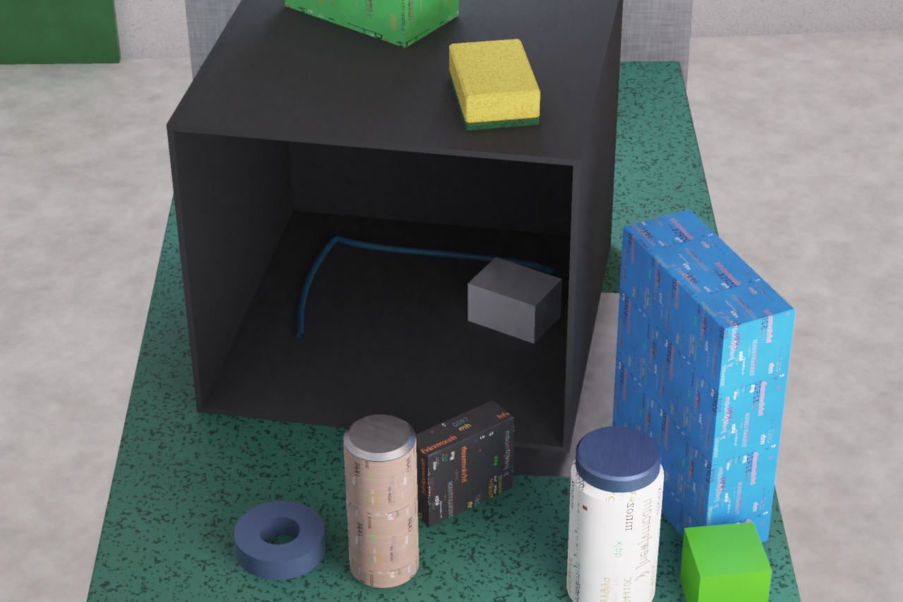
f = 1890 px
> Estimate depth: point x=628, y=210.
188 centimetres
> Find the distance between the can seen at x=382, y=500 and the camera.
138 centimetres
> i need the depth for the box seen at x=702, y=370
138 centimetres
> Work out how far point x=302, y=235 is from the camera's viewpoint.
183 centimetres
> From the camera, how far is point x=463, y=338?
169 centimetres
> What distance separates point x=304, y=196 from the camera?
186 centimetres
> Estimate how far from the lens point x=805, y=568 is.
273 centimetres
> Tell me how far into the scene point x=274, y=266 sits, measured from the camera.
179 centimetres
